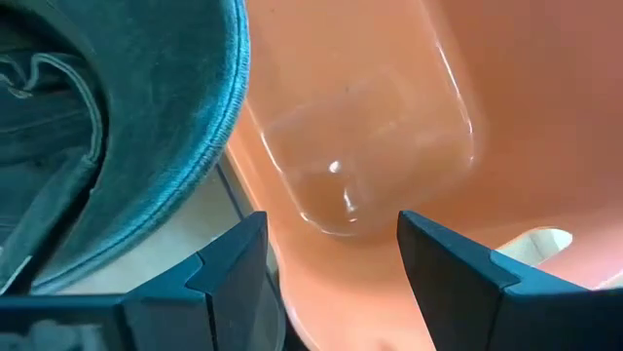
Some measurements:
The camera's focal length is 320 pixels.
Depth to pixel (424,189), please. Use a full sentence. The camera depth at pixel (424,189) is 0.224 m.
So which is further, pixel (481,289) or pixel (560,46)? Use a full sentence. Of the pair pixel (481,289) and pixel (560,46), the one farther out is pixel (560,46).
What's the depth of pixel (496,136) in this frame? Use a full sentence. In this image, the depth of pixel (496,136) is roughly 0.218 m.
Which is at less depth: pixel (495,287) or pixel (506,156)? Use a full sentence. Between pixel (506,156) and pixel (495,287), the nearer to the camera turns out to be pixel (495,287).
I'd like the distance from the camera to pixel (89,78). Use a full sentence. The image puts pixel (89,78) at a depth of 0.132 m.
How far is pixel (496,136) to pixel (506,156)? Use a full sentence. distance from pixel (496,136) to pixel (506,156) is roughly 0.016 m
